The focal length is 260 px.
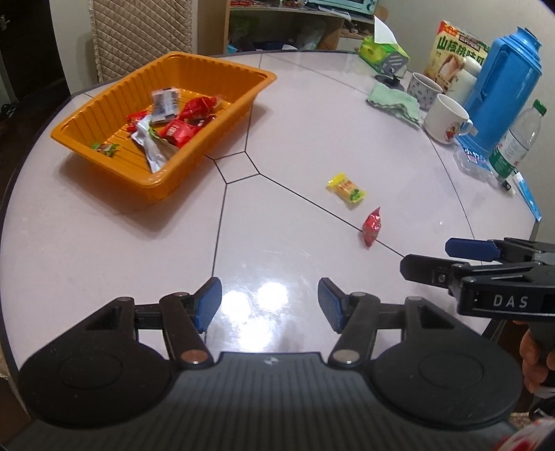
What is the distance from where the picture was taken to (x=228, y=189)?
302mm

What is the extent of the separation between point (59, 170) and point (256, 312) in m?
0.343

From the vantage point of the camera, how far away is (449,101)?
41.4cm

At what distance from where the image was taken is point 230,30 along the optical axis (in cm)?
108.5

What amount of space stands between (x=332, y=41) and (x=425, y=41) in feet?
1.609

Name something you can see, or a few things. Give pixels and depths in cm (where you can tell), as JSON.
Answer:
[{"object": "yellow packet", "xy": [346, 190], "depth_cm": 30.8}, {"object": "water bottle", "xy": [517, 142]}, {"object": "blue jug", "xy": [503, 90]}, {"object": "red packet", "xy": [372, 227], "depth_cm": 27.2}, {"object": "orange tray", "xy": [239, 71], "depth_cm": 35.9}, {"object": "green cloth", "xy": [394, 102], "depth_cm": 45.5}]

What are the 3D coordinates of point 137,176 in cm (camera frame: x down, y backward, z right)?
(-3.8, -20.8, -12.0)

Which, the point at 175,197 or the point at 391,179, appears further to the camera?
the point at 391,179

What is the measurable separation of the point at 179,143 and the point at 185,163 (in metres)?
0.055

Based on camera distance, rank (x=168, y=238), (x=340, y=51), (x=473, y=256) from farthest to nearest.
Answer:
(x=340, y=51)
(x=168, y=238)
(x=473, y=256)

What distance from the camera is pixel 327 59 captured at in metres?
0.594

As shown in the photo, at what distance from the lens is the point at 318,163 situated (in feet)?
1.141

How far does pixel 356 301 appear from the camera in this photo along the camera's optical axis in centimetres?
9.9

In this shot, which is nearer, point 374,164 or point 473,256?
point 473,256

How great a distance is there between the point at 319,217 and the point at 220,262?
12.4 centimetres

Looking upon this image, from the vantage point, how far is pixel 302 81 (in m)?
0.487

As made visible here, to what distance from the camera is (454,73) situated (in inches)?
19.82

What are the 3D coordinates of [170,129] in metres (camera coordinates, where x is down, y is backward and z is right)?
(-0.119, -0.310, -0.134)
